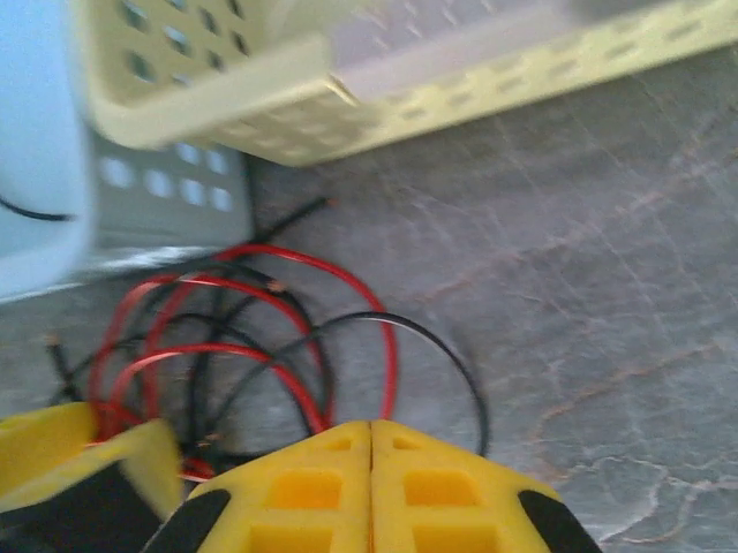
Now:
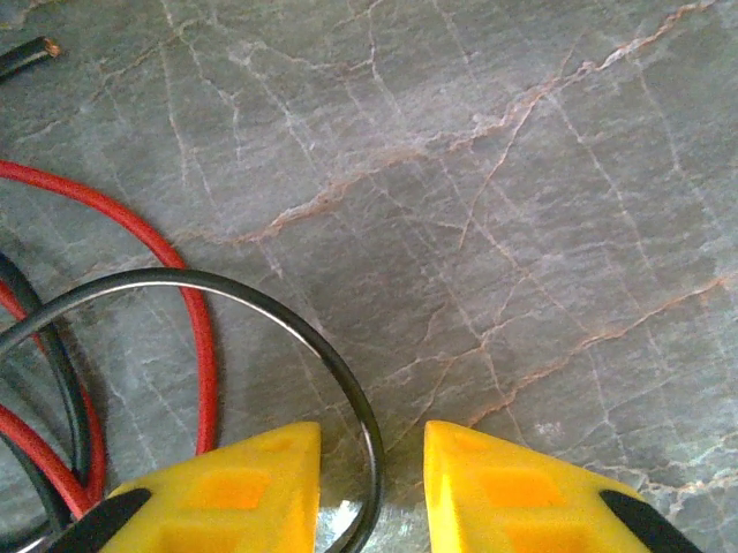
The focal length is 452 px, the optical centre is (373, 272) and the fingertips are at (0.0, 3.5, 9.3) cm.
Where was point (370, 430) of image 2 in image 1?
[479, 413]
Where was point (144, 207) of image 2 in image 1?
[365, 279]
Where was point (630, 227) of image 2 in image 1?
[650, 305]
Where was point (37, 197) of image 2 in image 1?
[313, 271]
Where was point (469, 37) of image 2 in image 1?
[545, 193]
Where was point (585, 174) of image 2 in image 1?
[618, 272]
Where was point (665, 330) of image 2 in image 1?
[677, 372]
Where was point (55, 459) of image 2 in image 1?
[312, 406]
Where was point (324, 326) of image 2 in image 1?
[457, 350]
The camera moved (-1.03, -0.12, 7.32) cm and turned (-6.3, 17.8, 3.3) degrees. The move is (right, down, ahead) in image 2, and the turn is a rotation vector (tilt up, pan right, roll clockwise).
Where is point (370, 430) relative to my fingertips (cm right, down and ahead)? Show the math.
Same point in image 1: (479, 413)
Lens distortion: small
Corrected for the turn = (479, 413) rotated by (6.3, -17.8, -3.3) degrees = (342, 355)
Disparity in y = 355 − 430 = -75 px
Pixels from centre = 355 − 272 = 83 px
Depth = (focal length × move down − pixels from centre × move ahead) / disparity = (452 × (-0.12) − 83 × 7.32) / (-75) = (-54.24 − 607.56) / (-75) = -661.8 / (-75) = 8.8 cm
Right of the camera = (x − centre x) × depth / focal length = (370 − 373) × 8.8 / 452 = -0.1 cm
Down from the camera = (y − centre y) × depth / focal length = (430 − 272) × 8.8 / 452 = 3.1 cm
Offset = (right, down, depth) − fingertips = (-0.1, 3.1, 8.8) − (0.0, 3.5, 9.3) = (-0.1, -0.4, -0.5) cm
Between the fingers? yes
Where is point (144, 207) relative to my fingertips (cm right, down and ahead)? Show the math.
Same point in image 1: (365, 279)
Lens distortion: small
Corrected for the turn = (365, 279) rotated by (6.3, -17.8, -3.3) degrees = (218, 232)
Disparity in x = 218 − 144 = 74 px
Pixels from centre = 218 − 373 = -155 px
Depth = (focal length × move right − pixels from centre × move ahead) / disparity = (452 × (-1.03) − (-155) × 7.32) / 74 = (-465.56 − (-1134.6)) / 74 = 669.04 / 74 = 9.0 cm
Right of the camera = (x − centre x) × depth / focal length = (144 − 373) × 9.0 / 452 = -4.6 cm
Down from the camera = (y − centre y) × depth / focal length = (207 − 272) × 9.0 / 452 = -1.3 cm
Offset = (right, down, depth) − fingertips = (-4.6, -1.3, 9.0) − (0.0, 3.5, 9.3) = (-4.6, -4.8, -0.3) cm
Between the fingers? no
